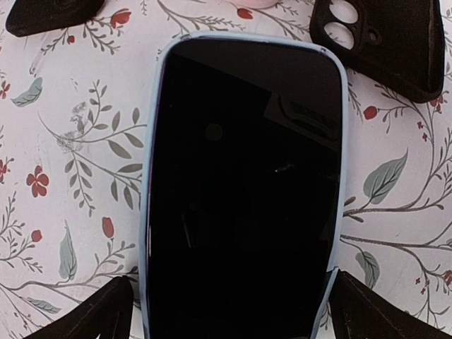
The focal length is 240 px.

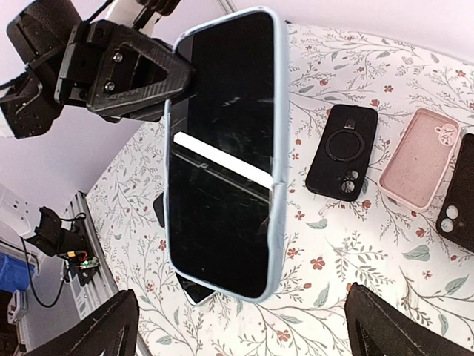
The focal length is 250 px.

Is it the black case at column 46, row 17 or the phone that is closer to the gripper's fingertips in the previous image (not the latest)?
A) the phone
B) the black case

A

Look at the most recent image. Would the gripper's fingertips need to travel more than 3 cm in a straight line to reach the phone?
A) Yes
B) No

A

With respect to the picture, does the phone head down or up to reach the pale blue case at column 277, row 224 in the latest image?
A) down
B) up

A

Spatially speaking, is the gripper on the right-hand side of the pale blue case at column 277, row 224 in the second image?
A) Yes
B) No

B

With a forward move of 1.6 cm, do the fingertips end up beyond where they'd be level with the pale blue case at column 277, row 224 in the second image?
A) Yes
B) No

B

